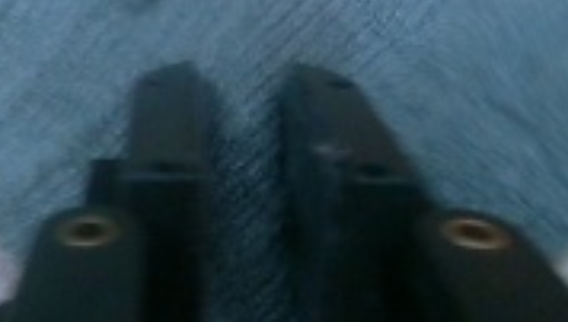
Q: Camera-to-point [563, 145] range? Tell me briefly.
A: About 10.6 cm from the camera.
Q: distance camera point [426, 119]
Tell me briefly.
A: Estimated at 10.4 cm.
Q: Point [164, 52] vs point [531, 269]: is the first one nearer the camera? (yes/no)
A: No.
